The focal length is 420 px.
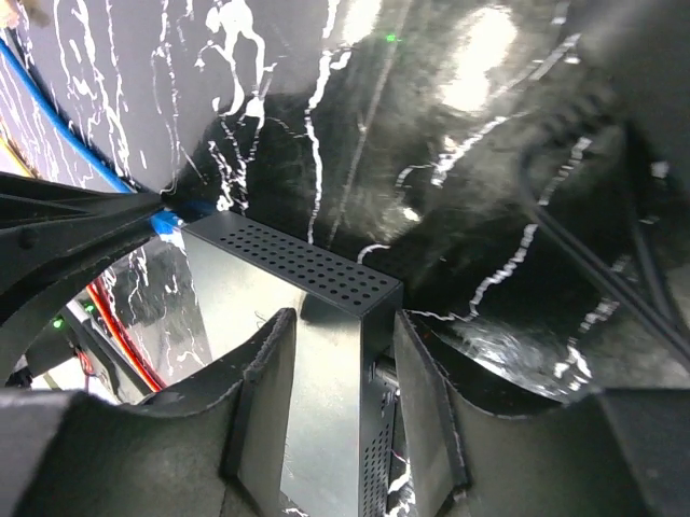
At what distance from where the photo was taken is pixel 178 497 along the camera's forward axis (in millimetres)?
55

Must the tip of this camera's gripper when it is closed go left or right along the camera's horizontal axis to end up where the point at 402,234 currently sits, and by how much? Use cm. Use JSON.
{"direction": "right", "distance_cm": 1.9}

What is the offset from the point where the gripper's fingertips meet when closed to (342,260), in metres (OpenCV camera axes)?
(-0.001, -0.020, 0.010)

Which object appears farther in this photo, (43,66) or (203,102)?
(43,66)

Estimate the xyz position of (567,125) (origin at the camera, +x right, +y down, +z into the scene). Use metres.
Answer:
(0.050, -0.031, 0.095)

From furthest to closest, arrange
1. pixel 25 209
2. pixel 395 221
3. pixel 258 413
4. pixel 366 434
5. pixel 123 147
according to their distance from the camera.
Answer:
pixel 123 147
pixel 25 209
pixel 366 434
pixel 395 221
pixel 258 413

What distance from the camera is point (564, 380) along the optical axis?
0.124 metres

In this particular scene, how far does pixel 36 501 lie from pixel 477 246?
0.113 m

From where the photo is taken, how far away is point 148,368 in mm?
415

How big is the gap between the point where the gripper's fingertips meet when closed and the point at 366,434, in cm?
5.2

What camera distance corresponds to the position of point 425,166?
12.3 centimetres

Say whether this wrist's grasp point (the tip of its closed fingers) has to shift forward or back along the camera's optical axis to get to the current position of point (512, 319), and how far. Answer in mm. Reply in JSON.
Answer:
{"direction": "back", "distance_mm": 23}

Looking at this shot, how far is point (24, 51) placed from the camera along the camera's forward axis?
0.902 feet

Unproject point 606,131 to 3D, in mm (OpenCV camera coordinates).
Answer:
(56, -29, 91)

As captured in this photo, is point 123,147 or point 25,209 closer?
point 25,209

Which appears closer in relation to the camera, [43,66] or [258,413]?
[258,413]

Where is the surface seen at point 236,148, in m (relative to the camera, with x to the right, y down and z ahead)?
(-0.047, -0.048, 0.175)

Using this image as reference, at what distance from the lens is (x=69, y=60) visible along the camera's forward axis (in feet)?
0.785

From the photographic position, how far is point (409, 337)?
0.377 ft

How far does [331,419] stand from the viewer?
0.555 feet

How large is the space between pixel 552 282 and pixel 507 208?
2.4cm

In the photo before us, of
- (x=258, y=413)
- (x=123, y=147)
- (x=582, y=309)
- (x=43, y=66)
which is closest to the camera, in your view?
(x=258, y=413)

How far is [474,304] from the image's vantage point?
0.132 meters

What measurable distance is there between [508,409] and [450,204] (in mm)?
71

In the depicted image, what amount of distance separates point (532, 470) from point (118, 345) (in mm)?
485

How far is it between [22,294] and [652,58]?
0.724 ft

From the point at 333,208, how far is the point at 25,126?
0.329 m
